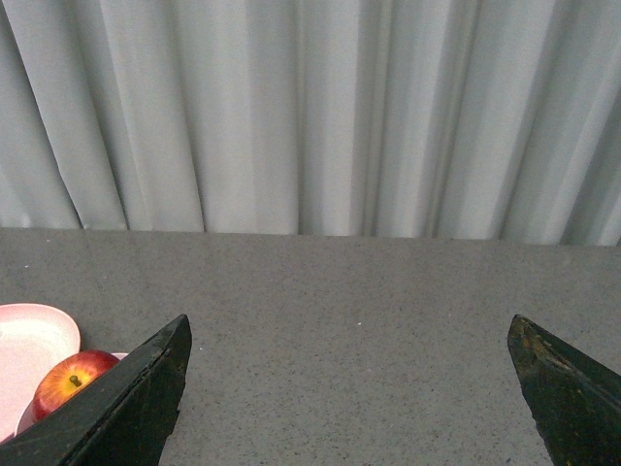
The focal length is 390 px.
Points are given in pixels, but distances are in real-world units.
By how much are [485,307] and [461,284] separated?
5.3cm

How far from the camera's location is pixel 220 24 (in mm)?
523

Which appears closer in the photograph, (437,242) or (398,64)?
(398,64)

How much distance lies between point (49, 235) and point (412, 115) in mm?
661

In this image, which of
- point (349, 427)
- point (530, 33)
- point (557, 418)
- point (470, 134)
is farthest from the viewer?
point (470, 134)

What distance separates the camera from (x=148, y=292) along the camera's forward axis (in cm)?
55.3

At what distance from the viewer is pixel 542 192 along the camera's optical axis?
26.19 inches

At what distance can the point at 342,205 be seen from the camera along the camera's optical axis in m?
0.673

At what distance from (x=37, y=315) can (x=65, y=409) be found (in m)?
0.512

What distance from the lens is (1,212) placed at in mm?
690

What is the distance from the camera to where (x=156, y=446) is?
0.083m

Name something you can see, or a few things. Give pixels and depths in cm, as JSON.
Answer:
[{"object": "apple", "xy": [71, 382], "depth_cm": 30.4}, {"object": "plate", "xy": [29, 340], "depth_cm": 46.7}]

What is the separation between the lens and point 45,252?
2.097 feet

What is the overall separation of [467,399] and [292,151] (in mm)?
429

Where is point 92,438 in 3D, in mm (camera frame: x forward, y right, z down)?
(62, -35, 33)

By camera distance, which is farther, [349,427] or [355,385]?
[355,385]

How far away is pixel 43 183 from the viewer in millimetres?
650

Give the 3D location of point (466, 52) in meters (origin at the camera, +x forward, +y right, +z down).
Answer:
(0.578, 0.234, -0.279)
